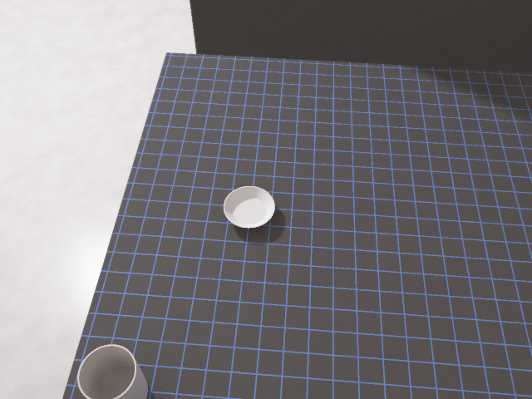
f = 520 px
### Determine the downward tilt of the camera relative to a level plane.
About 54 deg.

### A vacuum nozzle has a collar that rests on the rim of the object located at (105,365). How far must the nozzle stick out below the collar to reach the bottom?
About 0.054m.

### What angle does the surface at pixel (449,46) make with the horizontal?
About 90 deg.

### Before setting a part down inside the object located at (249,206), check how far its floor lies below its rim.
About 0.008m.

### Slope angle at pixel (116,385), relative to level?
About 0 deg.

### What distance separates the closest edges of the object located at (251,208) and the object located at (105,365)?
About 0.181m.

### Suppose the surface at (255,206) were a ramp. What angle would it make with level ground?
About 0 deg.

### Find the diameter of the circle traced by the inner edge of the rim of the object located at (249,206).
About 0.057m.

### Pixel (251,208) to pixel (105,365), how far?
About 0.231m.

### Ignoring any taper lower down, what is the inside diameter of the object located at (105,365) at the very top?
About 0.046m.

